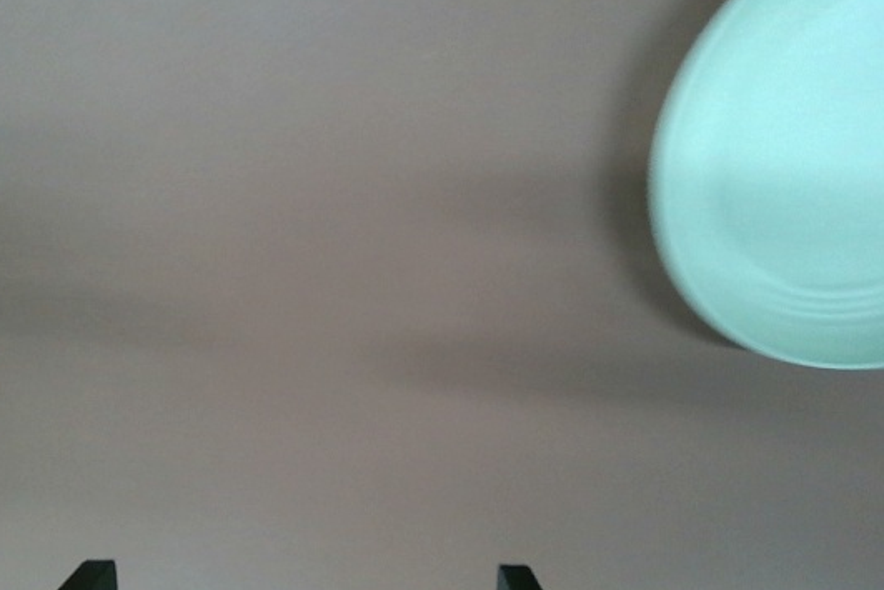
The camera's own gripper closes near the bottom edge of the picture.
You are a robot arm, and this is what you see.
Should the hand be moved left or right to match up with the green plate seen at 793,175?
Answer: Right
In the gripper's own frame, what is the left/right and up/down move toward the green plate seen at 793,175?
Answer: Right by 0.232 metres, then up by 0.125 metres
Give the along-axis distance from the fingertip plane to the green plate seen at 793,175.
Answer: About 0.170 metres
